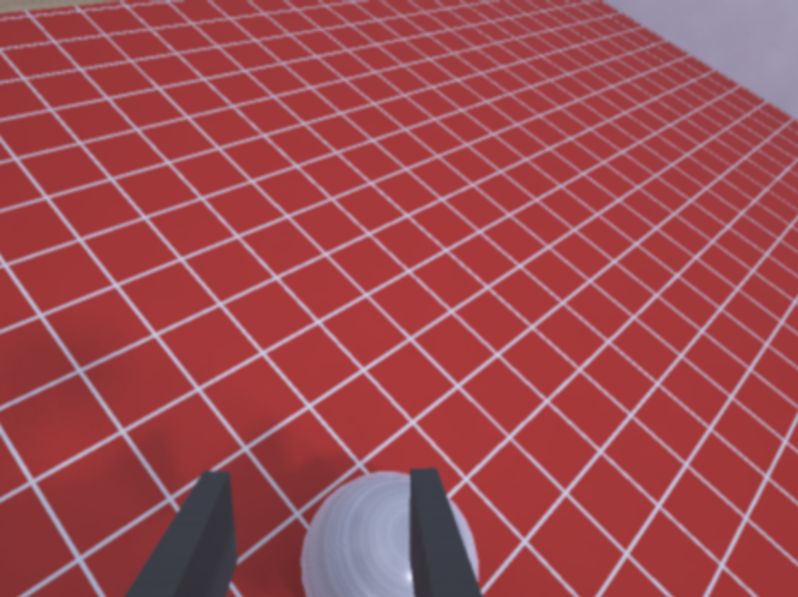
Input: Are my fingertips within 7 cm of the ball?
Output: Yes.
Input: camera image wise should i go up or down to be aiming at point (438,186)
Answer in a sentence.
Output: In image space, the end effector points at point (438,186) after moving up.
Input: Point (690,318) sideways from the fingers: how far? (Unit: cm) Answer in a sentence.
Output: Taken left-right from the claw, point (690,318) is located 21.5 cm right.
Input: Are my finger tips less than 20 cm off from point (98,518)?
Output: Yes.
